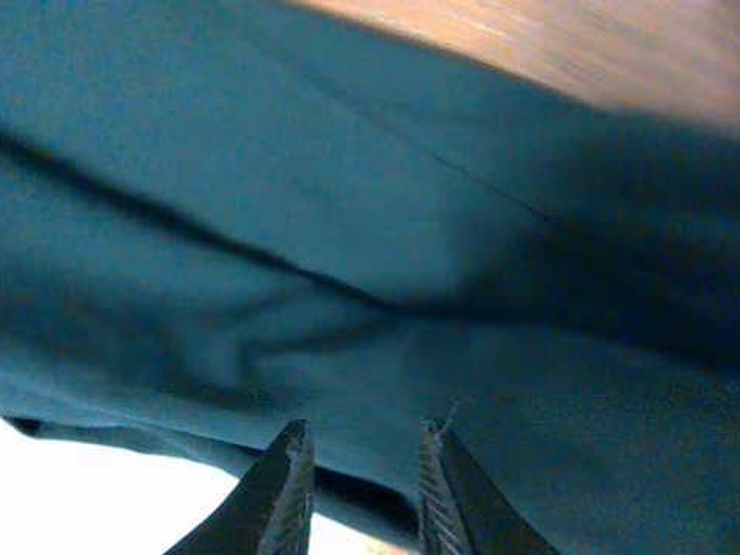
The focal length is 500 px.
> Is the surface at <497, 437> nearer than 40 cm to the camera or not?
yes
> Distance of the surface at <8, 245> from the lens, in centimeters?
The surface at <8, 245> sits about 16.8 cm away.
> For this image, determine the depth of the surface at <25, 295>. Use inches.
Roughly 6.7 in.
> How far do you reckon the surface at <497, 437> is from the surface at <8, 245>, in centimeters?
Straight line: 17.5 cm.
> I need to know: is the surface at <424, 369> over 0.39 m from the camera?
no
